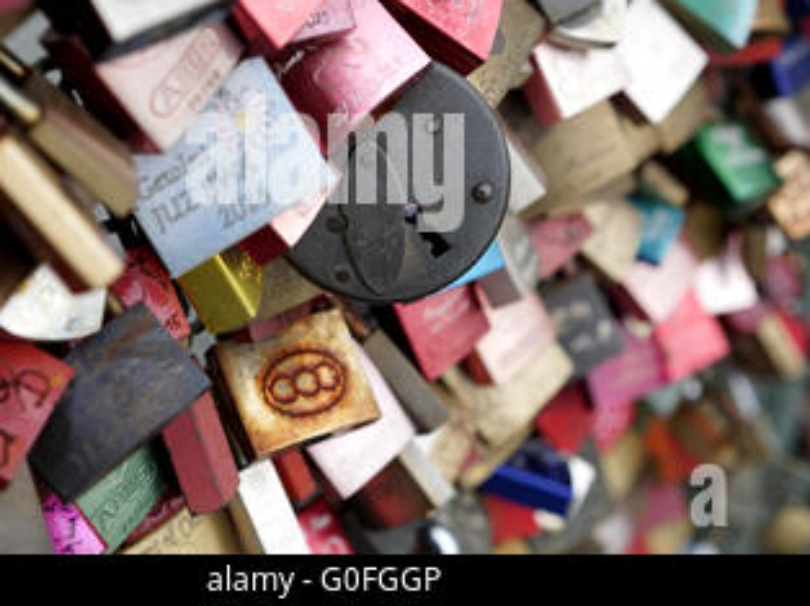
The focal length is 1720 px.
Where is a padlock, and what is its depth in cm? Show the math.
Pixel: (408, 199)
Edge pixels: (344, 295), (481, 99)
Apparent size = √((481 - 344)² + (295 - 99)²) = 239 px
True size ≈ 7.0 cm
Depth = focal length · true size / apparent size = 1720 · 7.0 / 239 = 50.4 cm
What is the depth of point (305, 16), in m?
0.467
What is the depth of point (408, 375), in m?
0.569
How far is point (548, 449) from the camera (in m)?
0.667
